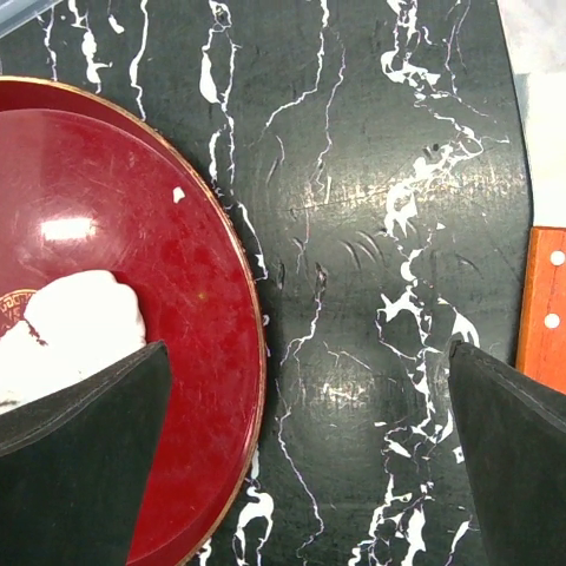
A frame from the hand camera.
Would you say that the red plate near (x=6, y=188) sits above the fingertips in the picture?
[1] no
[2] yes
2
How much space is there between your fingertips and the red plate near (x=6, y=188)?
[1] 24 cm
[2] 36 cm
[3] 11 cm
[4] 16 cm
1
